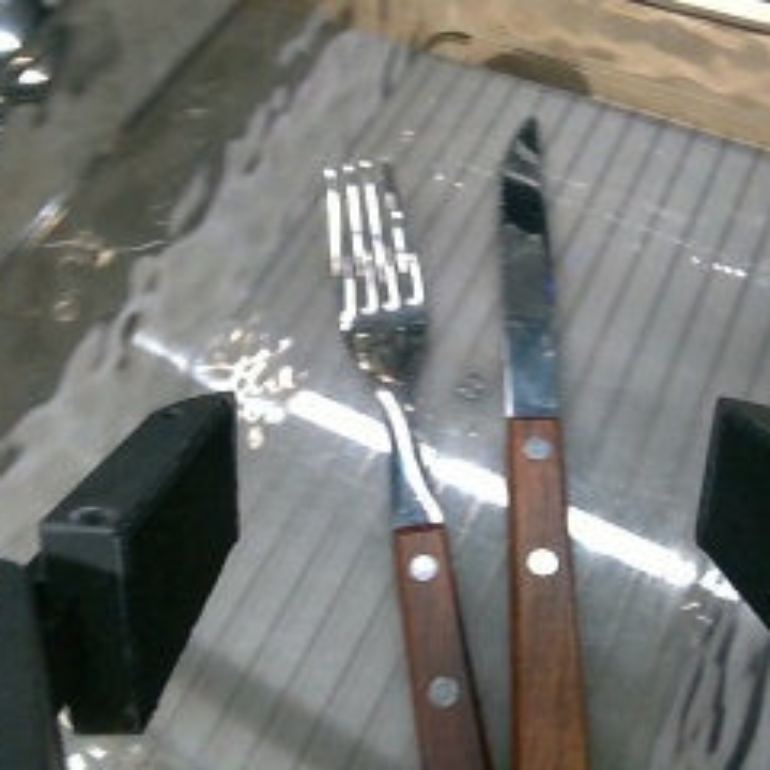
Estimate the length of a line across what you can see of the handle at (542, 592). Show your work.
Actual size ≈ 1.3 cm
Endpoints: (513, 594), (571, 592)
Size in the image = √((571 − 513)² + (594 − 592)²) = 58 px
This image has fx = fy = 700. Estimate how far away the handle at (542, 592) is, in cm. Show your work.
Depth = focal length × actual size / size in the image = 700 × 1.3 / 58 = 15.7 cm
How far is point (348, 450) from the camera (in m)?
0.186
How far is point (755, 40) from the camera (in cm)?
20.3
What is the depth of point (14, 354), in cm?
14.0
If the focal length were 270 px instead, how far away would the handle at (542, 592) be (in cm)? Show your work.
Depth = focal length × actual size / size in the image = 270 × 1.3 / 58 = 6.1 cm
